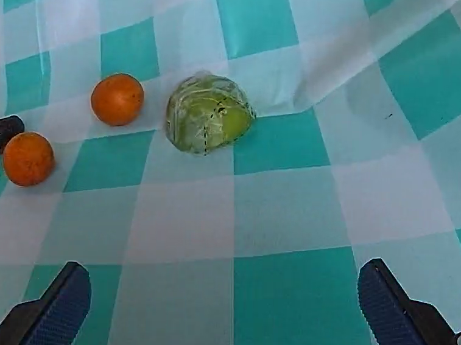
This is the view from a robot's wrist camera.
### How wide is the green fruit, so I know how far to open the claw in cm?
~5.8cm

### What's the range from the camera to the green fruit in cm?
~22.7cm

